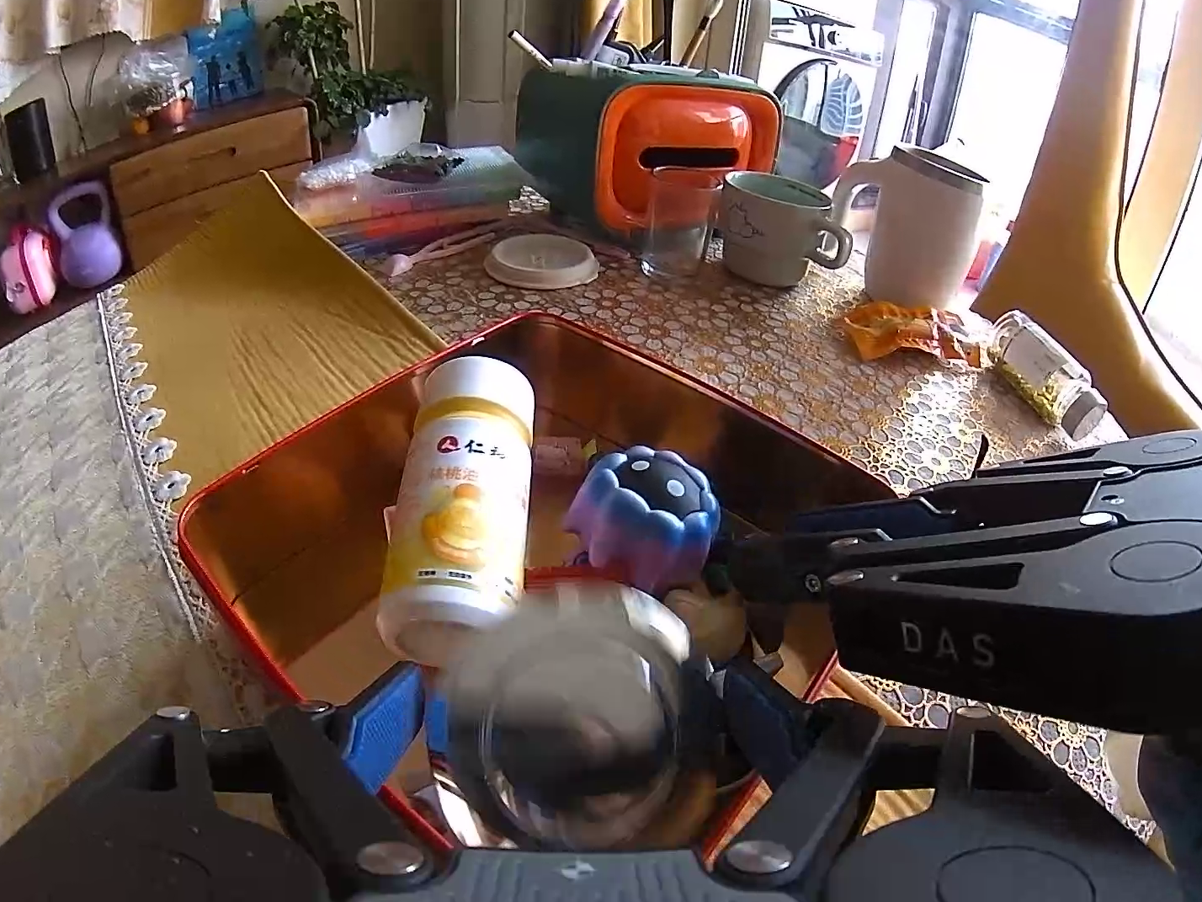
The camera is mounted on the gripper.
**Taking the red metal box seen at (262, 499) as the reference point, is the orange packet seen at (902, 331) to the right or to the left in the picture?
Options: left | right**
right

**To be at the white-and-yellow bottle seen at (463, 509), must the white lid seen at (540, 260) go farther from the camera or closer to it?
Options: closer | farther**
closer

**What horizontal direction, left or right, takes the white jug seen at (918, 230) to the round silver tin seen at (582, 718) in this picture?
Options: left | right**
left

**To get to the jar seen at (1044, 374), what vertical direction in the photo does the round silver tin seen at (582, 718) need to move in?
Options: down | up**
up

